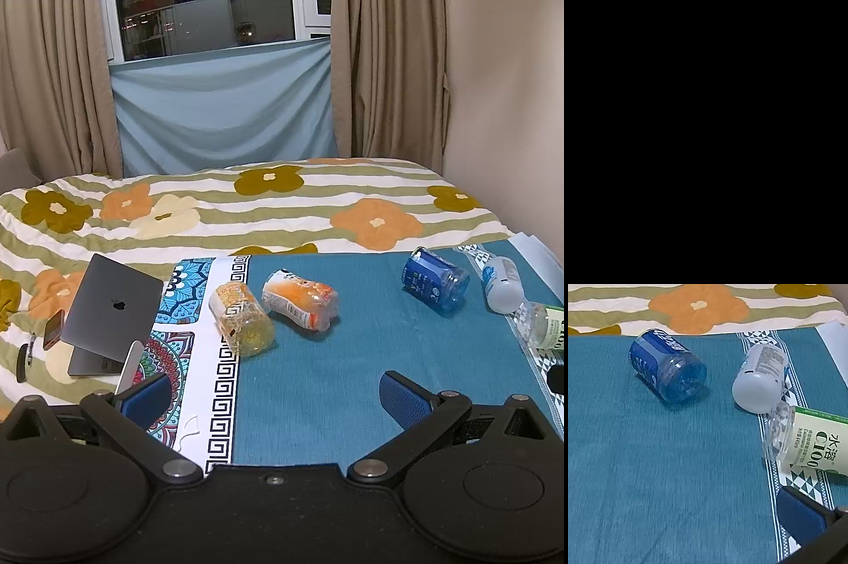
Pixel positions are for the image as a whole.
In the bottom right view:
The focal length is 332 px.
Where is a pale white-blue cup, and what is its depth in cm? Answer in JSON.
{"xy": [761, 378], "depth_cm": 36.6}
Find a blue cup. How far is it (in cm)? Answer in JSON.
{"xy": [667, 373], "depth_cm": 38.2}
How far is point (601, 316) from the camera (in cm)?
90.9
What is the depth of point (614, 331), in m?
0.838
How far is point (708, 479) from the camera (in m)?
0.346
